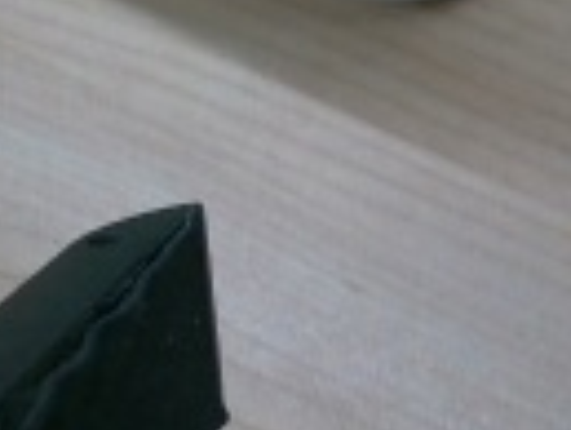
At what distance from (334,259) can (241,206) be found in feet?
0.064

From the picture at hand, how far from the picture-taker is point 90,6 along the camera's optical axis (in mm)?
199

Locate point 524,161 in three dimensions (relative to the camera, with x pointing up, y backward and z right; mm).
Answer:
(9, -165, 42)

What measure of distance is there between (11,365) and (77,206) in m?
0.111

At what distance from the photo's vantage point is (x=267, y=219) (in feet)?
0.561

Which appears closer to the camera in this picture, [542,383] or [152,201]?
[542,383]

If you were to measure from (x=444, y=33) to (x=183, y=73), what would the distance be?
0.049m

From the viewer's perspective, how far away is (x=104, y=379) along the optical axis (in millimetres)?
77

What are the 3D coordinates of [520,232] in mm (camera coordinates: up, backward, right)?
(-3, -160, 40)

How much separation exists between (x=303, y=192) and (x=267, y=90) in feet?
0.074

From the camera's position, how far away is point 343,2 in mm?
188

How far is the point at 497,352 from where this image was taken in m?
0.152

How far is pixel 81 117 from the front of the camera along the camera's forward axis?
0.188 m

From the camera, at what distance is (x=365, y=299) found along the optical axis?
0.528 feet

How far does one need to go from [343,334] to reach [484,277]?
0.025m

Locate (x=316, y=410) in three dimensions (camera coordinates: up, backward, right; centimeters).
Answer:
(-3.0, -15.5, 0.5)

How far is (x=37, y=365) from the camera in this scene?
0.233 ft

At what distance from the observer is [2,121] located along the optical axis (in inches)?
7.51

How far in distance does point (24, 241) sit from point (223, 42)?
0.050m

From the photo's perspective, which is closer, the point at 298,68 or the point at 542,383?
the point at 542,383
